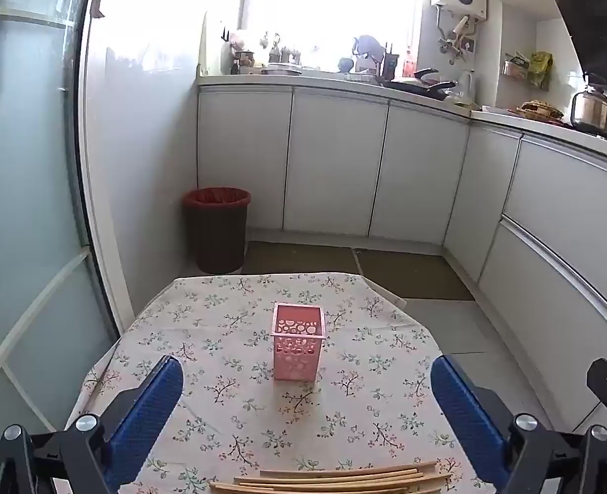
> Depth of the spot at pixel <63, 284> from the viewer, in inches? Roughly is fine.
Around 14 inches
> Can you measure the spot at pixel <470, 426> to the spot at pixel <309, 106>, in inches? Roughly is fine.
Around 50 inches
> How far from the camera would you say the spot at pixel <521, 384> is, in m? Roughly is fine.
Around 0.73 metres
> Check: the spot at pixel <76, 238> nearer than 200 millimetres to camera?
No
